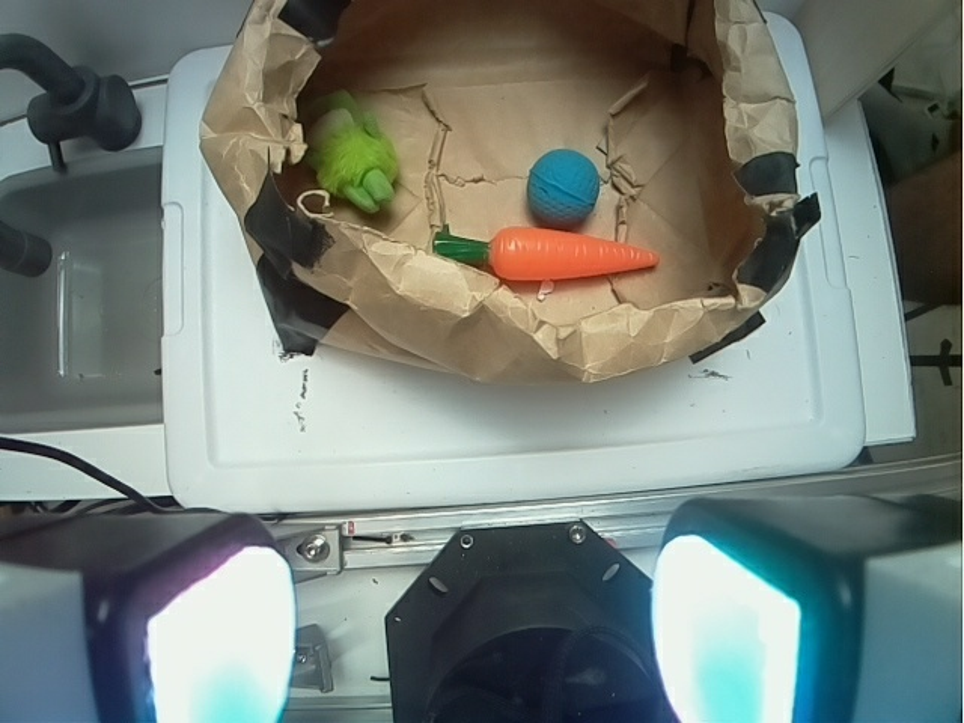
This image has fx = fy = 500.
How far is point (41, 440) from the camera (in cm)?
29.4
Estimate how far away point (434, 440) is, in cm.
28.5
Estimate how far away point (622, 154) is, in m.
0.297
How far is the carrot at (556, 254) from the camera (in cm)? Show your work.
True size ≈ 12.6 cm
Endpoints: (435, 253), (657, 256)
Size in pixels = √((657 - 435)² + (256 - 253)²) = 222 px
Distance from the camera = focal length · true size / size in pixels = 500 · 12.6 / 222 = 28.4 cm
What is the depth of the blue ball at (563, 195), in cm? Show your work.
True size ≈ 4.3 cm
Endpoints: (563, 149), (563, 228)
Size in pixels = 228 - 149 = 79 px
Distance from the camera = focal length · true size / size in pixels = 500 · 4.3 / 79 = 27.2 cm
